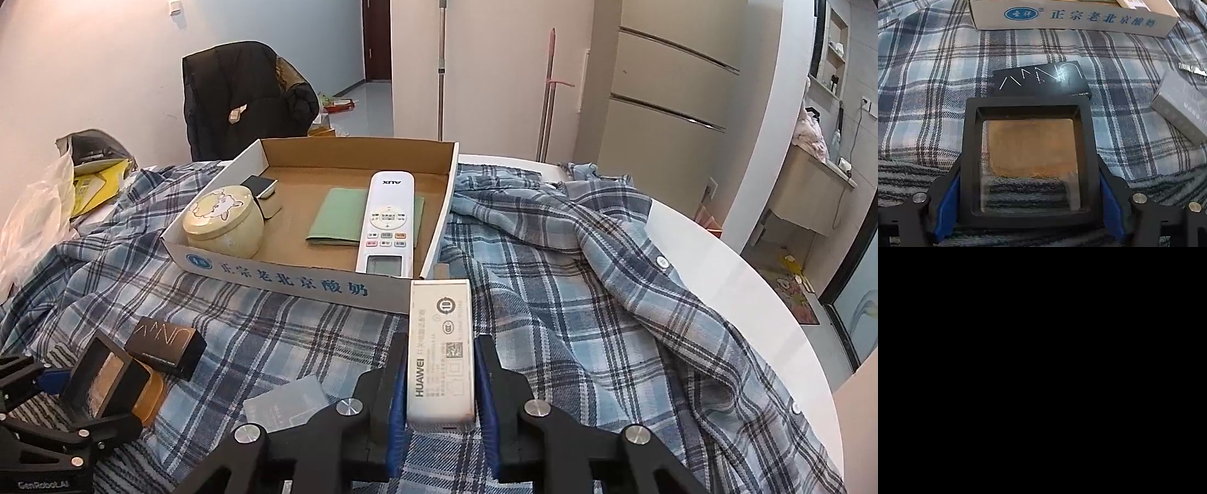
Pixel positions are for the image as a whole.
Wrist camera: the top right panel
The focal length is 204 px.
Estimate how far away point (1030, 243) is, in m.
0.082
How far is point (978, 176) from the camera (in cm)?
9.3
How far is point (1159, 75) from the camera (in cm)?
18.0
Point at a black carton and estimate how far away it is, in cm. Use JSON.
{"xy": [1039, 78], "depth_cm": 14.6}
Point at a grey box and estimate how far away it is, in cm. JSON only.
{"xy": [1182, 108], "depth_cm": 13.7}
